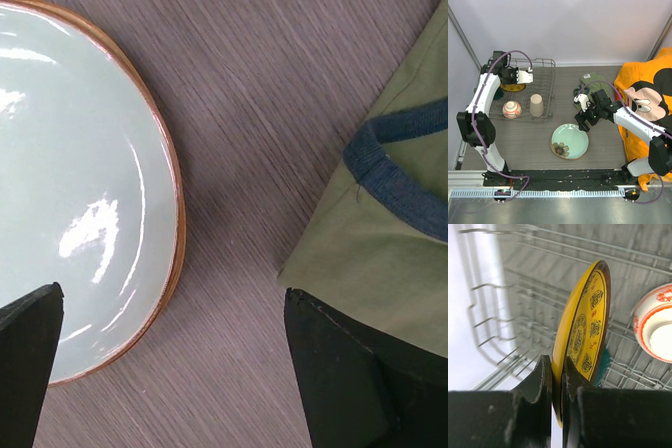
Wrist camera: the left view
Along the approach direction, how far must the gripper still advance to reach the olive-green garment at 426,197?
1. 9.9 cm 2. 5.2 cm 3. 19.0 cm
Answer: 2
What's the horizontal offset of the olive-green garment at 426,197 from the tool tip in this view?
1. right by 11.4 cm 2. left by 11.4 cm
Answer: 1
